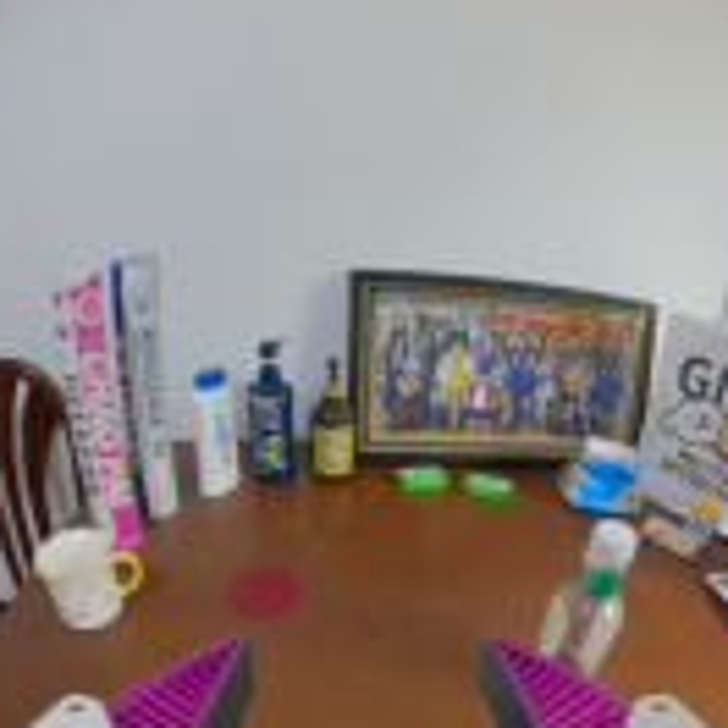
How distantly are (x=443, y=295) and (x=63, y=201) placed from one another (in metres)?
0.769

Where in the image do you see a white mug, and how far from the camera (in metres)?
(91, 576), 0.416 metres

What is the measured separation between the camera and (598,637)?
338 millimetres

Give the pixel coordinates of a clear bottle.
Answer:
(598, 587)

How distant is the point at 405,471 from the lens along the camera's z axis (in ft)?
2.583

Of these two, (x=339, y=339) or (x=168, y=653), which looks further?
(x=339, y=339)

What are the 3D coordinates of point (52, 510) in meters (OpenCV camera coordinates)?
(-0.681, 0.280, 0.850)

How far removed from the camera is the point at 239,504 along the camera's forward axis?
2.342 feet

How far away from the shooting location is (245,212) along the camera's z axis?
830mm

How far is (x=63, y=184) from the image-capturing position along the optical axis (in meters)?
0.777

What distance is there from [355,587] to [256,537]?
0.173 meters

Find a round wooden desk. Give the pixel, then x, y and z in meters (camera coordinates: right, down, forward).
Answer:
[361,675], at (-0.004, 0.309, 0.411)

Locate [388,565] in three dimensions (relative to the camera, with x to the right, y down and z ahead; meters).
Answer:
(0.032, 0.260, 0.589)

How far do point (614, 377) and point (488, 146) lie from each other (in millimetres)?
508

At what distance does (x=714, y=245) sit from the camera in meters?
0.886

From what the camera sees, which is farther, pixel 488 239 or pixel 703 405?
pixel 488 239

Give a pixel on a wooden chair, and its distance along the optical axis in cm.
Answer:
[2, 449], 77.7 cm

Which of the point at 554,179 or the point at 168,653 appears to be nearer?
the point at 168,653

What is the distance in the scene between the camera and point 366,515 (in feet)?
2.304

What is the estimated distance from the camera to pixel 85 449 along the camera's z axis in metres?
0.530

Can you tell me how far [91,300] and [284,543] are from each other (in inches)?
16.13
